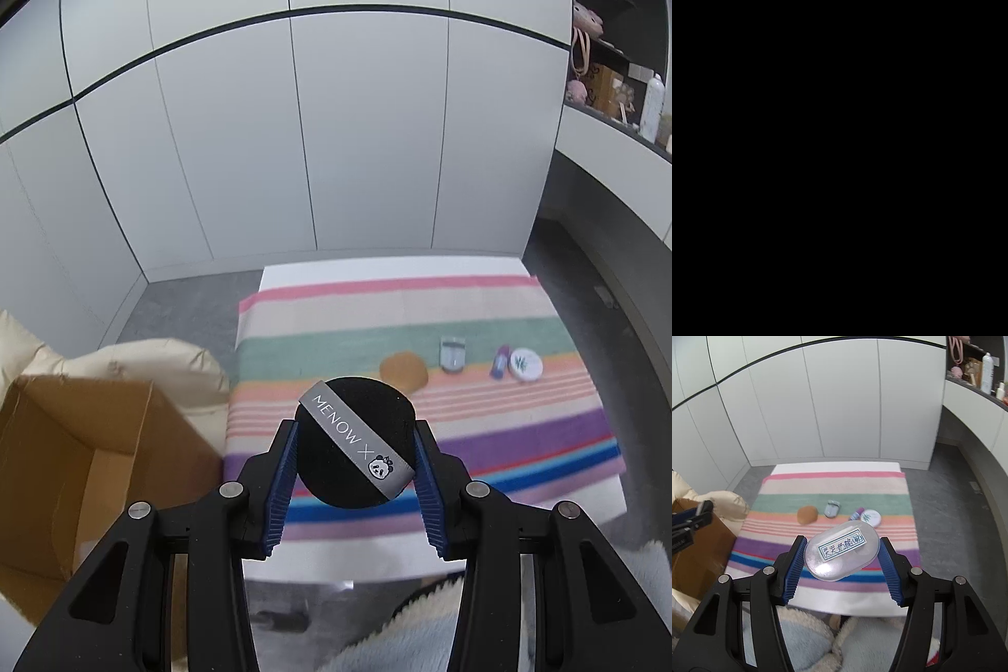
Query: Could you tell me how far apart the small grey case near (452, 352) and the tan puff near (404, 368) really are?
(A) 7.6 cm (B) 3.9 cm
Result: (A)
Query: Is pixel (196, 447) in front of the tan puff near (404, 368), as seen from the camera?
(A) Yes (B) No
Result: (A)
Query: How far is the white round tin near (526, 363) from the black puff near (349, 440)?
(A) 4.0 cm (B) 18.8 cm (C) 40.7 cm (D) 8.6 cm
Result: (C)
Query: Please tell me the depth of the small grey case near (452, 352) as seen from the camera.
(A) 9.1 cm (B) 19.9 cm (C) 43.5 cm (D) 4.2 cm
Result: (C)
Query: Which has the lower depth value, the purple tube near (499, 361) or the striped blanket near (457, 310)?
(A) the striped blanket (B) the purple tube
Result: (B)
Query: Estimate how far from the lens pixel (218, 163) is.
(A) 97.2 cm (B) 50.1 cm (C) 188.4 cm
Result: (A)
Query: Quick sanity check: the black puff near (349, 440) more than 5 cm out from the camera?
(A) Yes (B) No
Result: (A)
